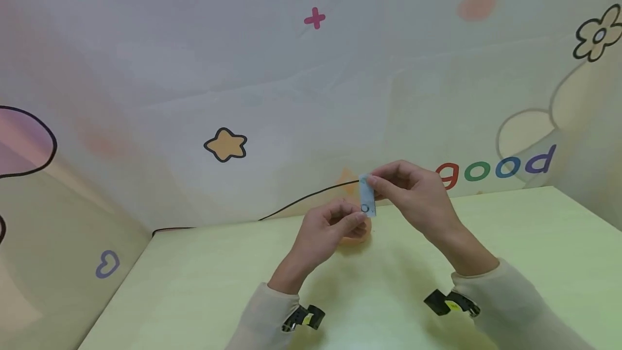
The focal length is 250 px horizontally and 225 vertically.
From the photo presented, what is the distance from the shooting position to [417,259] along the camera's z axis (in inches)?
18.44

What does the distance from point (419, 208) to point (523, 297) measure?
13.3cm

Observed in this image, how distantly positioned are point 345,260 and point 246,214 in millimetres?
288

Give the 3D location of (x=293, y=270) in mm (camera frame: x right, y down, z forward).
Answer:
(-18, 138, 324)

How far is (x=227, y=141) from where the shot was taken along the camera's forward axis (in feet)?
1.684

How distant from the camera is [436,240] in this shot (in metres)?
0.294

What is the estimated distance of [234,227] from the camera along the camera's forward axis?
2.134 ft

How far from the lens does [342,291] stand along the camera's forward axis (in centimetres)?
44.3

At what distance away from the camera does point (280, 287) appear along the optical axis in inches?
12.65

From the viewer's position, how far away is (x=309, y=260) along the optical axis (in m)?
0.328

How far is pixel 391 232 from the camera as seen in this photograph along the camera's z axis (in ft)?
1.806

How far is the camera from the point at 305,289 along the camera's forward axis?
0.464 meters

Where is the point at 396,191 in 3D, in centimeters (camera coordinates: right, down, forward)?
(11.5, 2.3, 32.2)

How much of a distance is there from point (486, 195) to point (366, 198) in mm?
424

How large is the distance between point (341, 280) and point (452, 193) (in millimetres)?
362

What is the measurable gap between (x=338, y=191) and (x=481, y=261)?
0.352 metres

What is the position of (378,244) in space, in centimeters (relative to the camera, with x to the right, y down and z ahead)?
(15.1, 16.1, 52.5)
